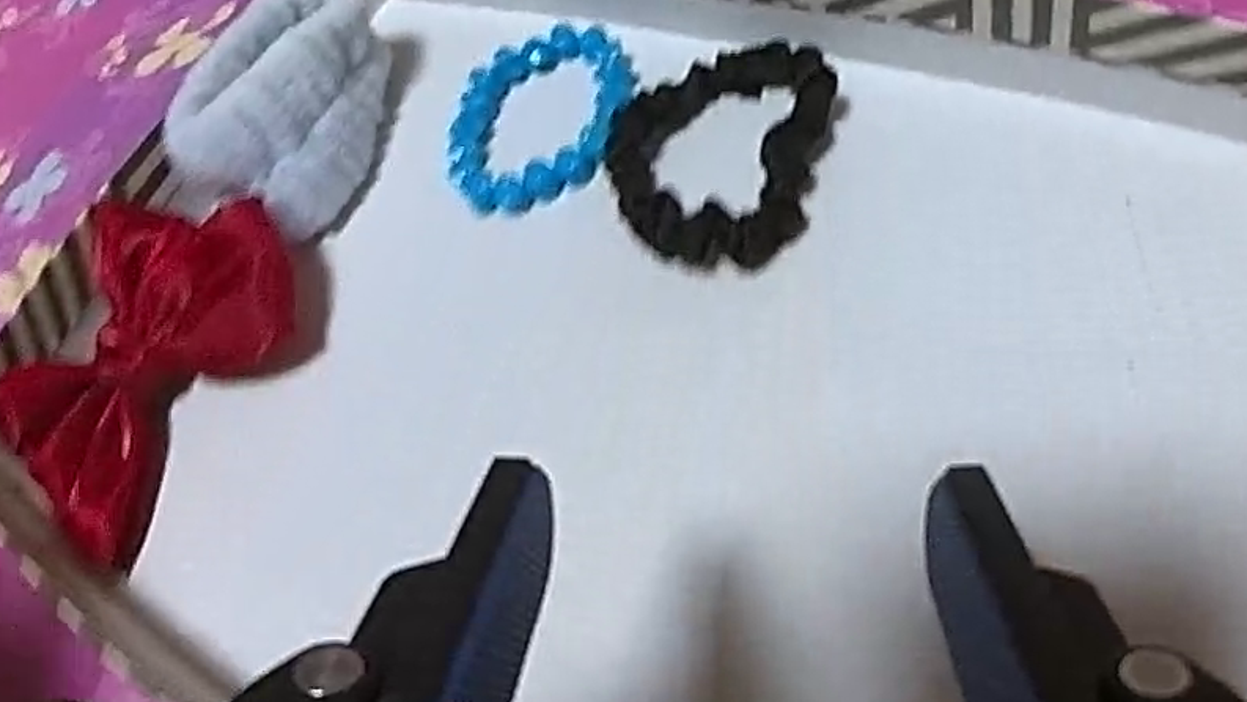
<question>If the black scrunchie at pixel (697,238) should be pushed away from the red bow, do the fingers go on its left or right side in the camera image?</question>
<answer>Left.</answer>
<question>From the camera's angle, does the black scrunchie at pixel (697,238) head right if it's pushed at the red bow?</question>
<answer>No.</answer>
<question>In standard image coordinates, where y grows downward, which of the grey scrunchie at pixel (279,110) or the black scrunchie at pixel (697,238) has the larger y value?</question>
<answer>The black scrunchie.</answer>
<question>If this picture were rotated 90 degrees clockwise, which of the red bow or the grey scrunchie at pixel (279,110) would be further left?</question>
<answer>The red bow.</answer>
